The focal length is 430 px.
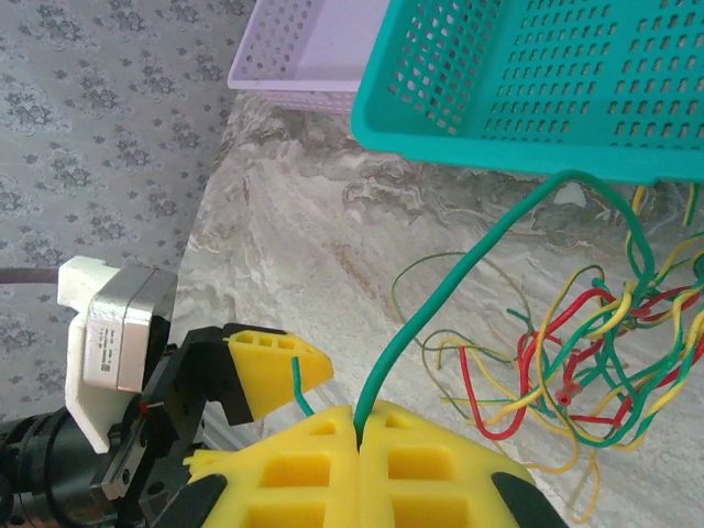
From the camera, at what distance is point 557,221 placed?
0.305m

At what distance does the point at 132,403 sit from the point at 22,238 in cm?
48.9

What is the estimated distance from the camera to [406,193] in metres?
0.400

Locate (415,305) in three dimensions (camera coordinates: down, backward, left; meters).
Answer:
(0.035, -0.366, -0.052)

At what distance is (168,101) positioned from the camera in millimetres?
652

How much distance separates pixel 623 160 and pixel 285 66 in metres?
0.463

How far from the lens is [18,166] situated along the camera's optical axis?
0.537m

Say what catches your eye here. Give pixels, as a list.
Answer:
- green cable (431, 303)

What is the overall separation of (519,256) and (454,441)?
268mm

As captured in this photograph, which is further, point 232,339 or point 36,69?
point 36,69

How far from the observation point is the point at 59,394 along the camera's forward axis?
0.622 meters

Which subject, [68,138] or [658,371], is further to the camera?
[68,138]

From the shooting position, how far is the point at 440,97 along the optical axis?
0.344m

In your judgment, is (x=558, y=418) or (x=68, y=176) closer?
(x=558, y=418)

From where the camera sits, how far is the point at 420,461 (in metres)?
0.073

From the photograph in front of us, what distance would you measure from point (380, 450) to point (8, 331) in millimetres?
677

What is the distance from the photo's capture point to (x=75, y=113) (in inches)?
22.41

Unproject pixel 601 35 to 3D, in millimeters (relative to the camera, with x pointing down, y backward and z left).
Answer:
(-168, -311, -181)
